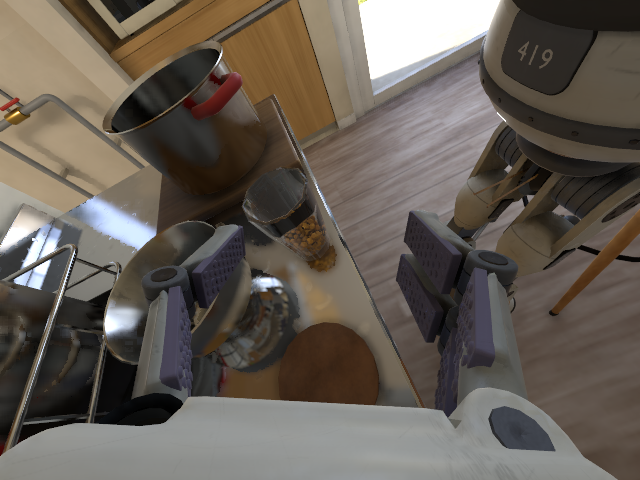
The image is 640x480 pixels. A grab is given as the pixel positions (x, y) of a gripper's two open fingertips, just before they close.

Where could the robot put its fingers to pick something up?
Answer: [[253, 238], [322, 187]]

